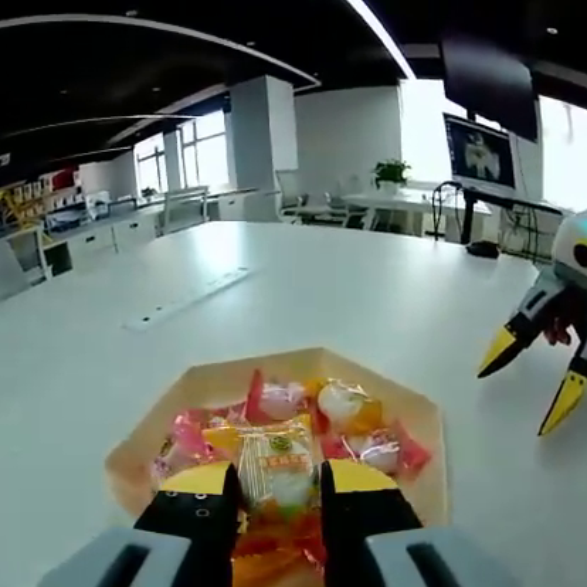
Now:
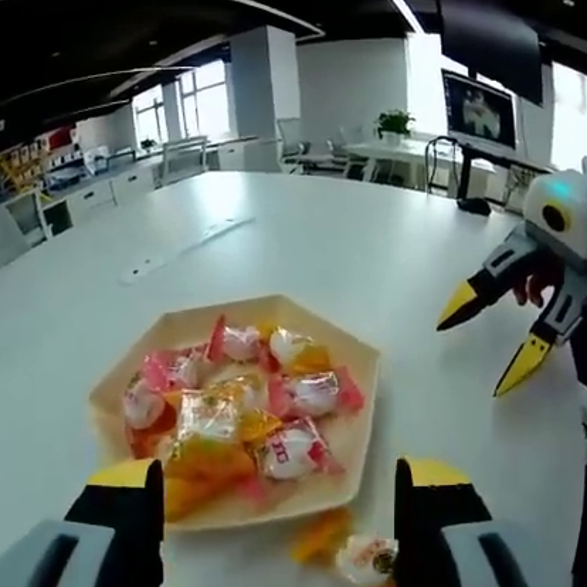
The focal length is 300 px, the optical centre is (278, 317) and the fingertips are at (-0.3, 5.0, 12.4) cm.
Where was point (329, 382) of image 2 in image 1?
[389, 439]
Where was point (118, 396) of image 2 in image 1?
[145, 464]
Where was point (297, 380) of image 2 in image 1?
[356, 439]
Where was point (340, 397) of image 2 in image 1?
[401, 455]
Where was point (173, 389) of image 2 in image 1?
[213, 454]
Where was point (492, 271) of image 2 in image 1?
[527, 314]
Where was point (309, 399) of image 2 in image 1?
[370, 458]
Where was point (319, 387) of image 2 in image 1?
[379, 445]
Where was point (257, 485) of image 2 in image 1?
[322, 557]
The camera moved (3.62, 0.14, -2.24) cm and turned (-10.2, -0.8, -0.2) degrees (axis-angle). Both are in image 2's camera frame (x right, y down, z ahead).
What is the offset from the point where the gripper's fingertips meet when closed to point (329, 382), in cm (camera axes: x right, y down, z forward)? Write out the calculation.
In image 1: (389, 439)
Lens distortion: too large to triangulate
Depth by eye ≈ 20.1 cm
Right of the camera = (x − centre x) × depth / focal length = (329 − 278) × 20.1 / 300 = 3.4 cm
Down from the camera = (y − centre y) × depth / focal length = (382 − 317) × 20.1 / 300 = 4.4 cm
From the fingertips = (right, down, depth) − fingertips = (3.4, 4.4, 20.1) − (-0.3, 5.0, 12.4) = (3.7, -0.6, 7.7) cm
Would the fingertips close on that exact spot? no
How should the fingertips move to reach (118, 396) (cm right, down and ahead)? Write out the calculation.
In image 1: (145, 464)
Lens distortion: too large to triangulate
Depth by eye ≈ 20.6 cm
Right of the camera ≈ -12.6 cm
Down from the camera ≈ 6.2 cm
From the fingertips = (right, down, depth) − fingertips = (-12.6, 6.2, 20.6) − (-0.3, 5.0, 12.4) = (-12.3, 1.2, 8.2) cm
Would the fingertips close on that exact spot? no
